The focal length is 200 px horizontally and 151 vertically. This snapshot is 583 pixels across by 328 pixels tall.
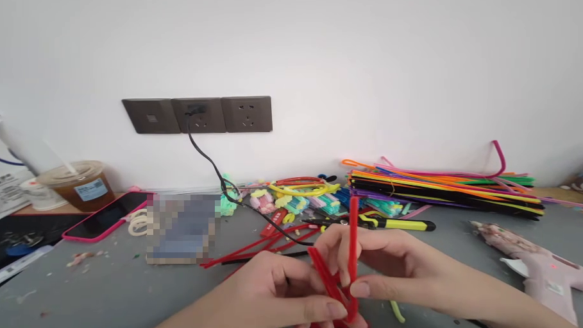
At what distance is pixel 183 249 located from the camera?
306 millimetres

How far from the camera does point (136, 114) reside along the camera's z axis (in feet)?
1.038

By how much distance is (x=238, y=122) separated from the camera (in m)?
0.343

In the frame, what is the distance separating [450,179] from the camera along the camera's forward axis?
42.3 cm

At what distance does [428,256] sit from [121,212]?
1.888ft

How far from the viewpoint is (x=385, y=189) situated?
35.2 centimetres

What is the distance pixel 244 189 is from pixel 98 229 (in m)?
0.343

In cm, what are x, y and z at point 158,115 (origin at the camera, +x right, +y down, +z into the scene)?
(-23.9, -11.5, 32.5)

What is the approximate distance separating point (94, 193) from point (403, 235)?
529 mm

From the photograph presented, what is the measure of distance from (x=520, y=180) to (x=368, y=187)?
305mm

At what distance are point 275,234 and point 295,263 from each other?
148mm

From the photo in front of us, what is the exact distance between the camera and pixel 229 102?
0.313 meters

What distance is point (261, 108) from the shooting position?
32.7 centimetres

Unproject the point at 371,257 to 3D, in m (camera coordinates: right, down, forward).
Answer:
(0.078, 0.122, 0.226)

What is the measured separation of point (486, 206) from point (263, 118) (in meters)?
0.428

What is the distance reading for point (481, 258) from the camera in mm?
316

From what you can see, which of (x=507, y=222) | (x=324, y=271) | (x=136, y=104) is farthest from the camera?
(x=507, y=222)

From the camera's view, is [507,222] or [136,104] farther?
[507,222]

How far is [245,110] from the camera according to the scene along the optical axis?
0.325 meters

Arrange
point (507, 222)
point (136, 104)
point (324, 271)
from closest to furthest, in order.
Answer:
point (324, 271)
point (136, 104)
point (507, 222)

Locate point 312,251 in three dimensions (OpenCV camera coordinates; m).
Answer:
(0.017, 0.099, 0.190)
